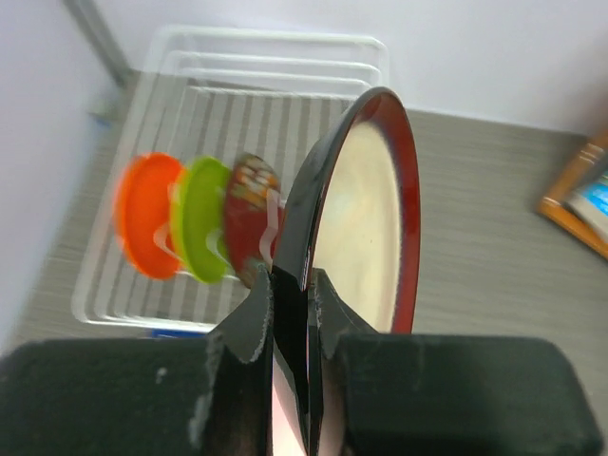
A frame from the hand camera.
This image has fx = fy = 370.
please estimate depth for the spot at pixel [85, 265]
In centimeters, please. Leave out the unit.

49.3

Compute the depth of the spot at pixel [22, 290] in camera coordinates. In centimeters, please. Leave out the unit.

48.2

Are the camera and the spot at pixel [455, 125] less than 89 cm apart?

yes

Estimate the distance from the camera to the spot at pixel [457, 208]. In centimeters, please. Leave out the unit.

52.9

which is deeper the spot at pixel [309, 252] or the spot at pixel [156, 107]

spot at pixel [156, 107]

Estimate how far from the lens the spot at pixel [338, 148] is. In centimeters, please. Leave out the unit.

12.9

